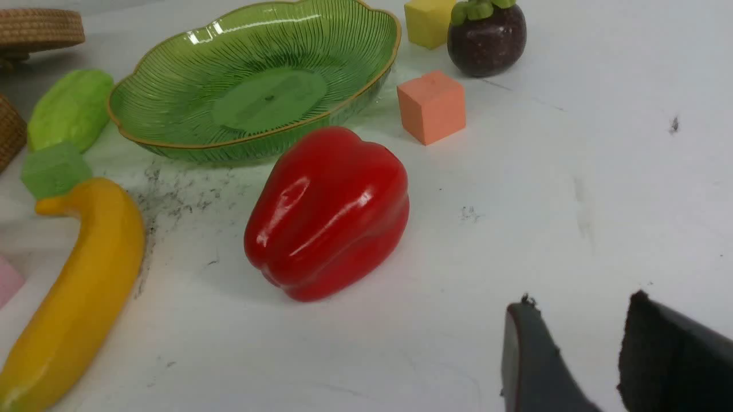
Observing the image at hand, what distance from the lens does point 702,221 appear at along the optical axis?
28.3cm

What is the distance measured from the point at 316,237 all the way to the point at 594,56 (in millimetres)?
305

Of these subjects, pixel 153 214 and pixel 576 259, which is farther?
pixel 153 214

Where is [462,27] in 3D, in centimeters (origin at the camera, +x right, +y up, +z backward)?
(6.6, 14.7, -40.8)

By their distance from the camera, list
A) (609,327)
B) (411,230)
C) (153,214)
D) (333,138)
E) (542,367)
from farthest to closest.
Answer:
(153,214) → (411,230) → (333,138) → (609,327) → (542,367)

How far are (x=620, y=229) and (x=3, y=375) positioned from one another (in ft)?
1.074

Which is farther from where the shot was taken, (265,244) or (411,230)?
(411,230)

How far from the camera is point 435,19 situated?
0.469 metres

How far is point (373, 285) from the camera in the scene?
11.45 inches

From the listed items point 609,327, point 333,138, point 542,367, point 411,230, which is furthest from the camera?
point 411,230

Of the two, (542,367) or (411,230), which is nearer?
(542,367)

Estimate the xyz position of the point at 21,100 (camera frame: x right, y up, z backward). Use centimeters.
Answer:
(-39.4, 12.7, -57.6)

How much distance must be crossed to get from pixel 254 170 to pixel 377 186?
0.548ft

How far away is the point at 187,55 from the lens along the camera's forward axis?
0.507 m

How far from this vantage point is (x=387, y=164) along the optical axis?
0.868 feet

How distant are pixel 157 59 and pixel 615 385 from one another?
46.6cm

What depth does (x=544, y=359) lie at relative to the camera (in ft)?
0.288

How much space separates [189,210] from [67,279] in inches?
3.93

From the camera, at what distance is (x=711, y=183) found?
0.302 m

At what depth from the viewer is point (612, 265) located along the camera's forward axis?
27.3cm

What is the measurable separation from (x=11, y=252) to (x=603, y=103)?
439 millimetres

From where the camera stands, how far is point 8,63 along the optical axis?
0.620m

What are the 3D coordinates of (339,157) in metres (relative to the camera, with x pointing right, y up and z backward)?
(-0.019, 0.030, -0.266)
